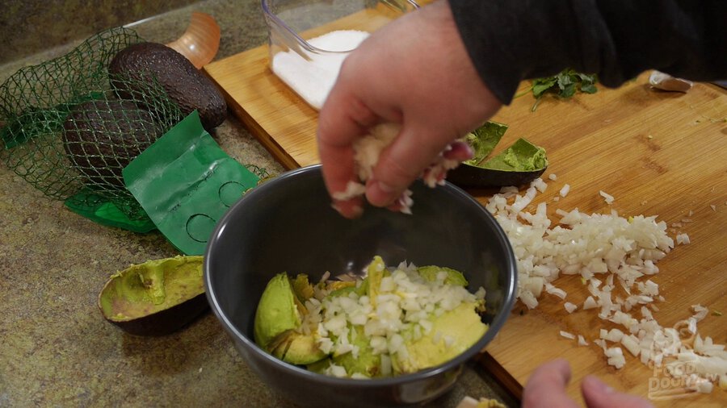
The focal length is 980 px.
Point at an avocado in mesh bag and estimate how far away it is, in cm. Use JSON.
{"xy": [107, 139], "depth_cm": 65.6}
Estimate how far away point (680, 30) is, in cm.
47.7
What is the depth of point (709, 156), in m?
0.71
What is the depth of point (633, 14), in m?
0.47
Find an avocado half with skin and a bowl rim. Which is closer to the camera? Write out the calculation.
Avocado half with skin: at (155, 296), depth ~ 60.2 cm
Bowl rim: at (345, 380), depth ~ 49.6 cm
Depths: 49.6 < 60.2
Closer: bowl rim
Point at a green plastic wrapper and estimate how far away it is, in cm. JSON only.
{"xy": [187, 183], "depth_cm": 67.6}
